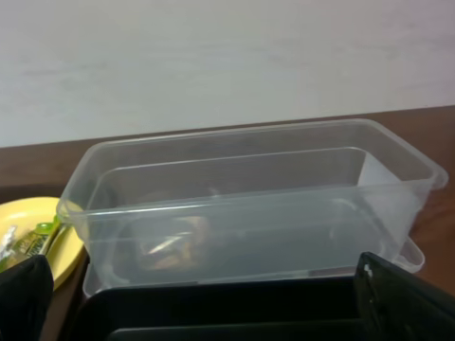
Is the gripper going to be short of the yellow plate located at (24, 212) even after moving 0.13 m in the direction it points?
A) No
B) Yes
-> B
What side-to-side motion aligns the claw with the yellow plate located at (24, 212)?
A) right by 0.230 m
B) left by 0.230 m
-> B
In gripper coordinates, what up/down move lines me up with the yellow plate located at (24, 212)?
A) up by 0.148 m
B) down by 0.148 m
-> B
